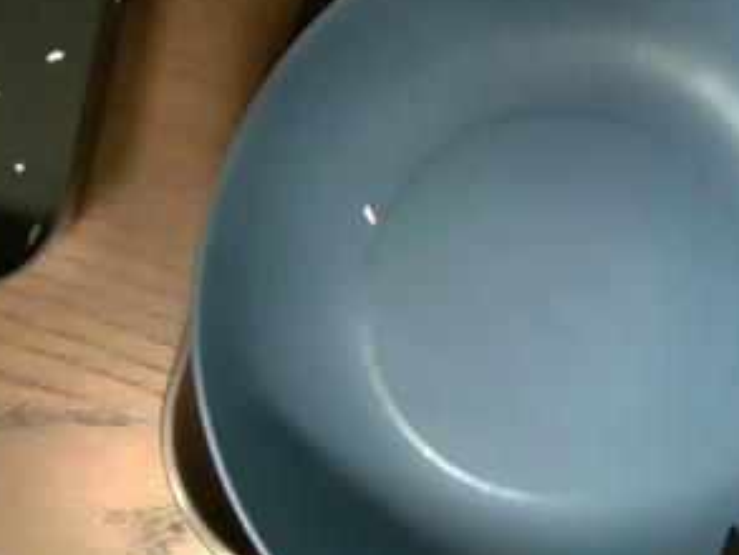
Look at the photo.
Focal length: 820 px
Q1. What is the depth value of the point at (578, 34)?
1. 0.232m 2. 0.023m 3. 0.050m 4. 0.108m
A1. 1

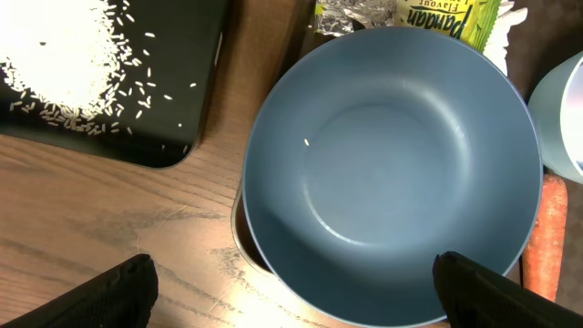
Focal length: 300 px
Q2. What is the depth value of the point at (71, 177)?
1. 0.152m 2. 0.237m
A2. 2

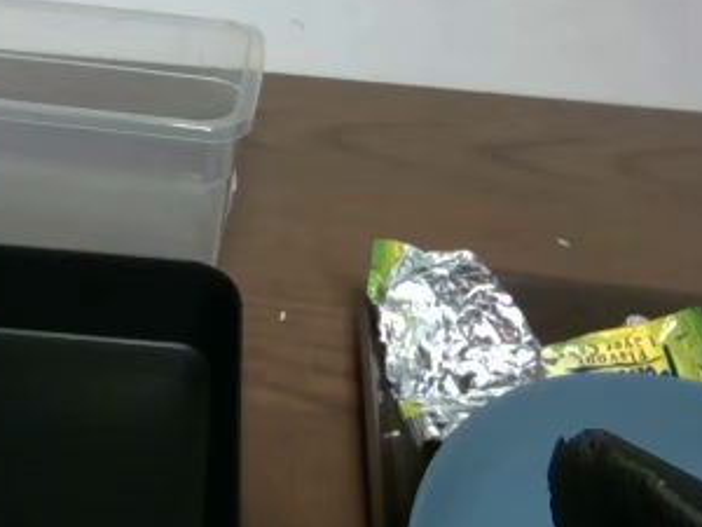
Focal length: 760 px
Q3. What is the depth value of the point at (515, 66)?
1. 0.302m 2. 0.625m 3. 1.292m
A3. 2

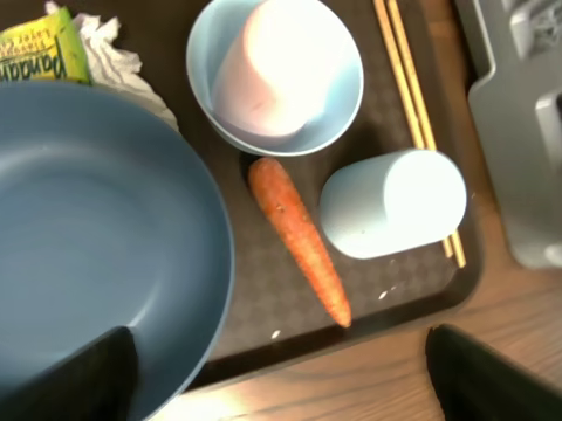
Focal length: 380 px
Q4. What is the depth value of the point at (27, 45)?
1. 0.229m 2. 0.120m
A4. 1

